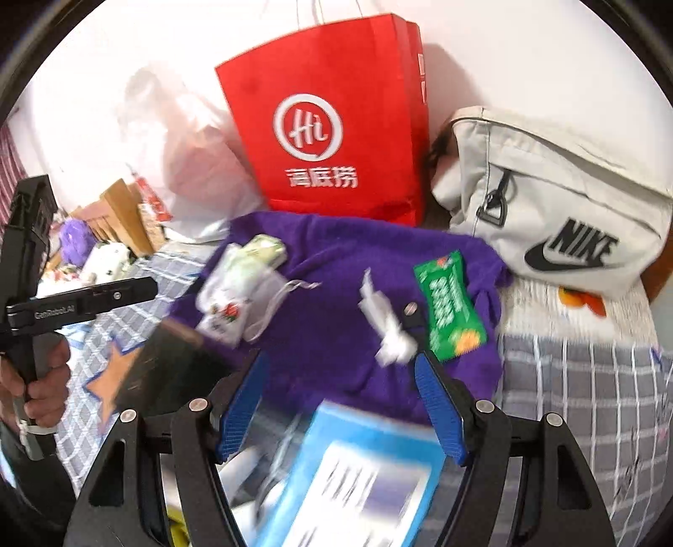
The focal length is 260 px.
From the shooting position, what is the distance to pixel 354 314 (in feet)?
0.864

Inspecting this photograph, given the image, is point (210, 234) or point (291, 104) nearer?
point (291, 104)

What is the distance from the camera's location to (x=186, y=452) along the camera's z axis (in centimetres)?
4.9

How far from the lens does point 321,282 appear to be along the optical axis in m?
0.299

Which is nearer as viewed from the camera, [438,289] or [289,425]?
[289,425]

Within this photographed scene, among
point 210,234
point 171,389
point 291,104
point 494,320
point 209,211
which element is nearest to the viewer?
point 171,389

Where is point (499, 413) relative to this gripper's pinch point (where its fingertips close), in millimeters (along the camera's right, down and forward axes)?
(50, 5, -64)

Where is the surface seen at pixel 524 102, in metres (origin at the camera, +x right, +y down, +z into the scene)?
(0.240, -0.241, 0.210)

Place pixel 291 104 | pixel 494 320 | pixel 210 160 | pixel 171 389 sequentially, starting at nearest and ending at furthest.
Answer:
pixel 171 389
pixel 494 320
pixel 291 104
pixel 210 160

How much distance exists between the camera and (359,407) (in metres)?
0.177

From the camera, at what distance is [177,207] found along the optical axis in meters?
0.320

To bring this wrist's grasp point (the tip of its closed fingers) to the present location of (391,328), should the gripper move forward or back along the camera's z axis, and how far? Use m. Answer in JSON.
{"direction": "forward", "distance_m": 0.094}

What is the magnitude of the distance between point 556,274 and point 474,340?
0.147m

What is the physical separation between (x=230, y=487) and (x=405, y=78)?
40.7 centimetres

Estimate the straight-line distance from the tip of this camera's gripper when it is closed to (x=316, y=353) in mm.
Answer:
118

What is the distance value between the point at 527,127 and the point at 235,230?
38.3 cm

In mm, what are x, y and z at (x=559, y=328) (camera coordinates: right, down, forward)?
(236, 46, 204)

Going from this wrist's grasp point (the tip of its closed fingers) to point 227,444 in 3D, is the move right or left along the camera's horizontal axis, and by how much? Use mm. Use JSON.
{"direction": "left", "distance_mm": 36}

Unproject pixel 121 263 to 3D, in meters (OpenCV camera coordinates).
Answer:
(-1.027, -0.107, 0.878)

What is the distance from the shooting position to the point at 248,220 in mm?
358

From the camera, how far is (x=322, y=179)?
29.8 centimetres

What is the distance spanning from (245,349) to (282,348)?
1.68 inches

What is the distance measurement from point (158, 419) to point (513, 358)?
262mm

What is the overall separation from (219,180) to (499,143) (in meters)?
0.368

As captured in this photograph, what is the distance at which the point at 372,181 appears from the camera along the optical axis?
27.6 centimetres

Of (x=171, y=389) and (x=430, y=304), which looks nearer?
(x=171, y=389)

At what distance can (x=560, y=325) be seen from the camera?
0.207m
